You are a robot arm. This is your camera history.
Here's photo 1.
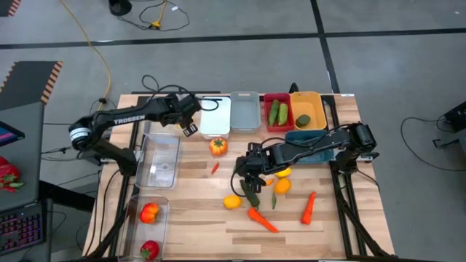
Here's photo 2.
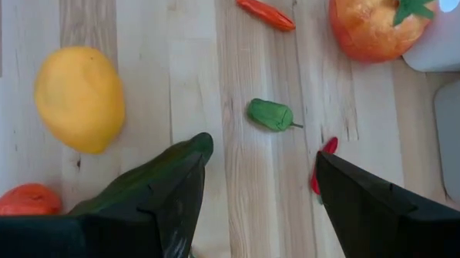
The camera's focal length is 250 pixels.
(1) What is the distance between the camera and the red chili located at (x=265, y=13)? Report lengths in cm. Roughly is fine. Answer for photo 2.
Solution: 23 cm
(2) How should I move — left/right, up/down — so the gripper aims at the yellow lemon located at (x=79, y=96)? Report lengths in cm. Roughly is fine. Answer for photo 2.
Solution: 11 cm left and 1 cm up
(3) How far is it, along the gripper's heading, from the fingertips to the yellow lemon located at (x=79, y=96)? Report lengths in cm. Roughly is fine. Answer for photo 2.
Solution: 6 cm
